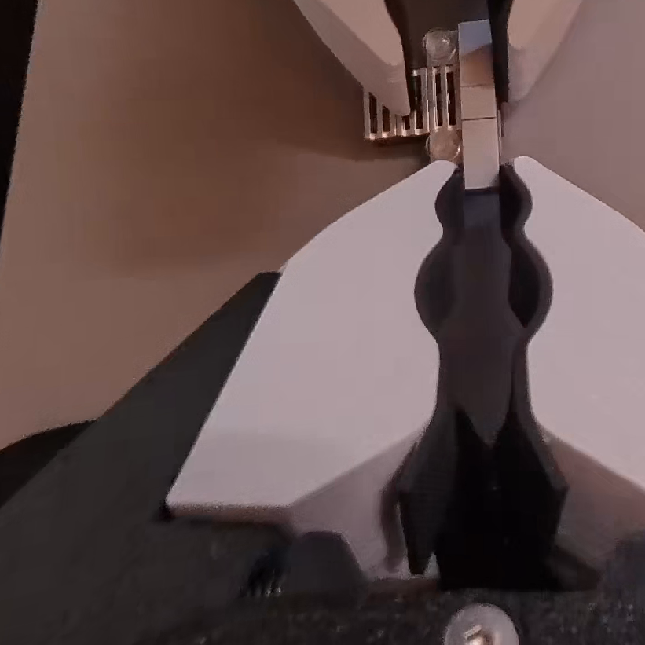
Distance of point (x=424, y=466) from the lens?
Point (x=424, y=466) sits about 7.4 centimetres away.
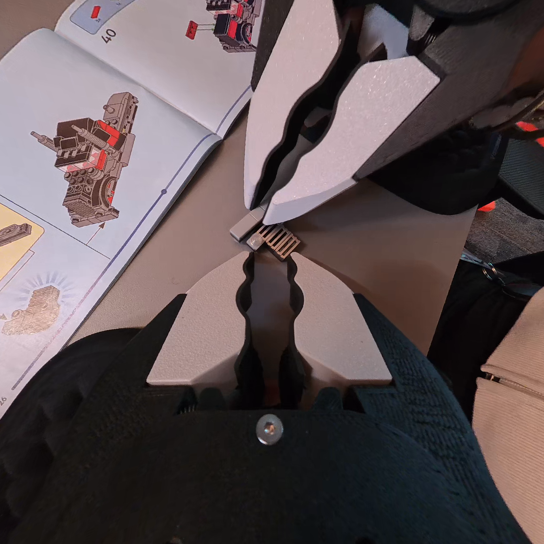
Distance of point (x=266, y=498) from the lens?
Point (x=266, y=498) sits about 4.0 centimetres away.
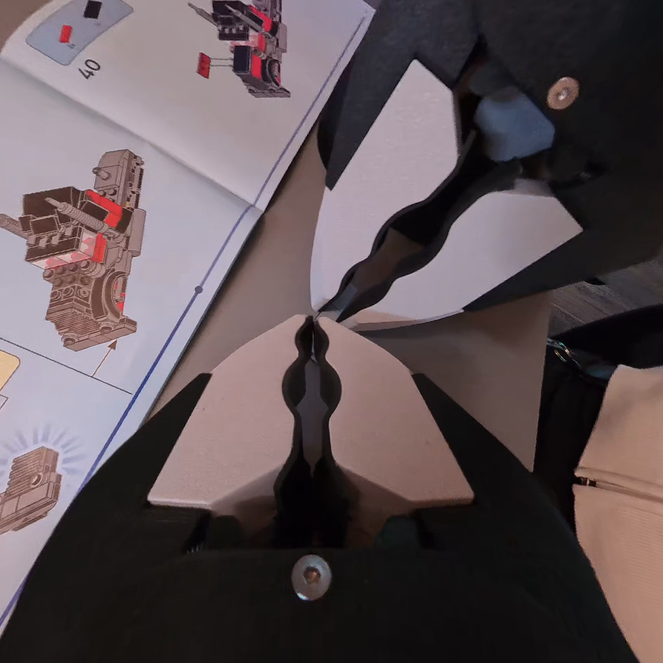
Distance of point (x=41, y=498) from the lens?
Point (x=41, y=498) sits about 10.7 centimetres away.
